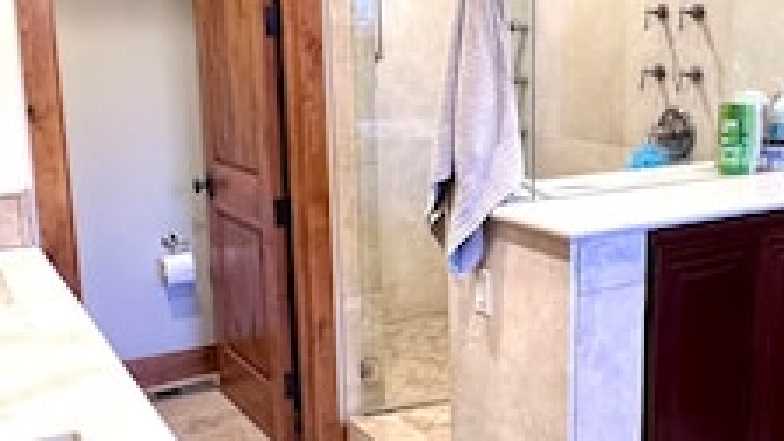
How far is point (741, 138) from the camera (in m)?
2.600
